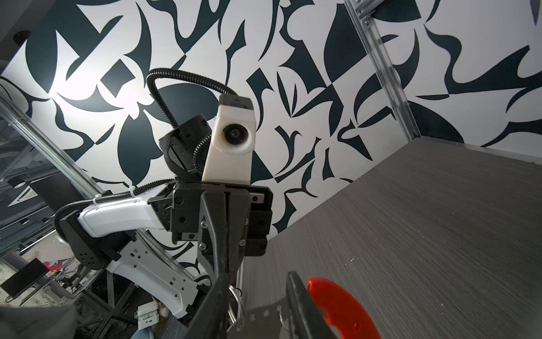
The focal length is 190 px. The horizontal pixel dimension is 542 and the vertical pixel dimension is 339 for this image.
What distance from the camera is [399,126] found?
0.650 meters

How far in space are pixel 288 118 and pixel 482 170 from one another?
18.61 inches

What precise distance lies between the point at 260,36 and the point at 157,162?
50.7 centimetres

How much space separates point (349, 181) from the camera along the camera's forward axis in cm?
70.9

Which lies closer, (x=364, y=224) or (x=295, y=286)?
(x=295, y=286)

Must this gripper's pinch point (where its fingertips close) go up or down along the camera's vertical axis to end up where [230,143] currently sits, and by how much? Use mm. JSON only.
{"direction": "up", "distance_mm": 72}

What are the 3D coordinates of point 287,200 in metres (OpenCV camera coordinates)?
(0.101, 0.106, 0.726)

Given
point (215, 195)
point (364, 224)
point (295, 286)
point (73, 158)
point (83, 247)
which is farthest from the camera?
point (73, 158)

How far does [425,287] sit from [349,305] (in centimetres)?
34.7

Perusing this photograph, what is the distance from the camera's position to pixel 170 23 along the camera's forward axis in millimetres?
542

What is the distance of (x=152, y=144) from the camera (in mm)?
639

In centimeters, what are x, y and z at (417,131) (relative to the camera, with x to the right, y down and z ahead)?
(51.3, -12.2, 61.9)

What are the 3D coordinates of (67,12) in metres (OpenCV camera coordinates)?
(-0.534, -0.411, 0.524)

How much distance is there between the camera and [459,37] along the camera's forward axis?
377 mm

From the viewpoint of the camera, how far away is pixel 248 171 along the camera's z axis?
18.3cm

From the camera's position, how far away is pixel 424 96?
522 millimetres

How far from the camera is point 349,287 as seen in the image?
39.4 centimetres

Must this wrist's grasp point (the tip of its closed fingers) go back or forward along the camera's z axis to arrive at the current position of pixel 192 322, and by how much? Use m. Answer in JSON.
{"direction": "back", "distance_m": 0.025}

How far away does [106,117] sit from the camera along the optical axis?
0.610 metres

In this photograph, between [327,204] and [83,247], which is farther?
[327,204]

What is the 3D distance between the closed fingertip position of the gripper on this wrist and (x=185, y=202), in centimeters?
10.6

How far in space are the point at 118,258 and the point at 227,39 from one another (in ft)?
1.932

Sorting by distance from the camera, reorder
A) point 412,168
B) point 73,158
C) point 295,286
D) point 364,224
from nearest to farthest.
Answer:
point 295,286 → point 364,224 → point 412,168 → point 73,158

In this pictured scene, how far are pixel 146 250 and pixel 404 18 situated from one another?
0.789 metres

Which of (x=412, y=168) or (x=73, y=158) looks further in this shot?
(x=73, y=158)

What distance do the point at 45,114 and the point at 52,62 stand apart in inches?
6.01

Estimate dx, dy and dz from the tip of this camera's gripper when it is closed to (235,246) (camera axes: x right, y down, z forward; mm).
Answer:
(-19, 0, 42)
